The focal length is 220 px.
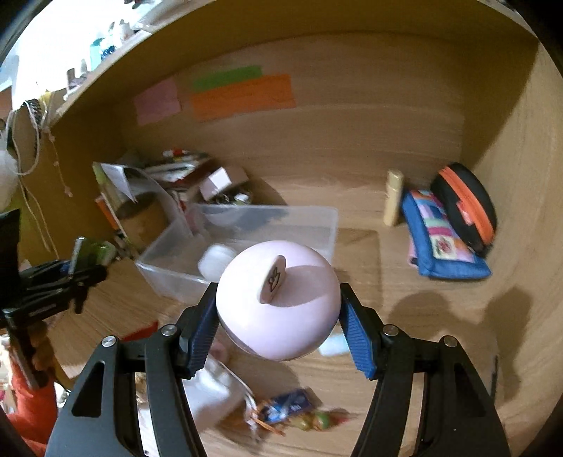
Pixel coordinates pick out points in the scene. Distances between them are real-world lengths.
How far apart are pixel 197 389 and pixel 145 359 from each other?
118mm

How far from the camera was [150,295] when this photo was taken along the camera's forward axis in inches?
11.70

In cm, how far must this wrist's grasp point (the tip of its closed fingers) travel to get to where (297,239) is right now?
21.2

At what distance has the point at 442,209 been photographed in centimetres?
26.2

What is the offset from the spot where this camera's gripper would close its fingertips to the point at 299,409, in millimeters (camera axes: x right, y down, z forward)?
(18, 121, 19)

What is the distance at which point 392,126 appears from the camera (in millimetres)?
288

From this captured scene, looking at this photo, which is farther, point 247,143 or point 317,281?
point 247,143

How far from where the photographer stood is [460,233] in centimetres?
21.0

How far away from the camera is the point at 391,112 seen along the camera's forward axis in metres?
0.274

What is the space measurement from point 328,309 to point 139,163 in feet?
1.816

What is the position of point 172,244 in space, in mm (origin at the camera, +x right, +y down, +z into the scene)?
(-168, 16, 316)

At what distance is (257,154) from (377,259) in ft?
0.914

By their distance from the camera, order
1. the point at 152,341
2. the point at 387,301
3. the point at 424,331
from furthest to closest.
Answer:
the point at 387,301
the point at 424,331
the point at 152,341

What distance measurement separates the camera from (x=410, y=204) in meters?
0.294

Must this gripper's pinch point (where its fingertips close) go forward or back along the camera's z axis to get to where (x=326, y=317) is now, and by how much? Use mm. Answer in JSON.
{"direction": "back", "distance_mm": 44}

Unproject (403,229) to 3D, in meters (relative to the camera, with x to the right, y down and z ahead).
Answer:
(0.218, -0.009, 0.336)

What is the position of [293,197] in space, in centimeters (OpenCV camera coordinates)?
(3.0, -7.3, 42.2)

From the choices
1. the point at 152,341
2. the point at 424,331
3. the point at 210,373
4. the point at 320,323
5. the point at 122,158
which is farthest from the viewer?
the point at 122,158

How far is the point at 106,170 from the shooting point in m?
0.293

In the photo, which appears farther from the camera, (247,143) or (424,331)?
(247,143)

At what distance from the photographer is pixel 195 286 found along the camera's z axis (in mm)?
228

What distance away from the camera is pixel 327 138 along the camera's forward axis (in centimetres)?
33.6

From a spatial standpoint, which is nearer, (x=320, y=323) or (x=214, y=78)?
(x=320, y=323)

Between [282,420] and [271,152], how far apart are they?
15.63 inches

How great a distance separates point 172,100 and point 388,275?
50.6 centimetres

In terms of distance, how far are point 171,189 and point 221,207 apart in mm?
111

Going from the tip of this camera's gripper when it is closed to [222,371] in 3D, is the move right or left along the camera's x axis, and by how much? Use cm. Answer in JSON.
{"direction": "left", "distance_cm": 4.8}
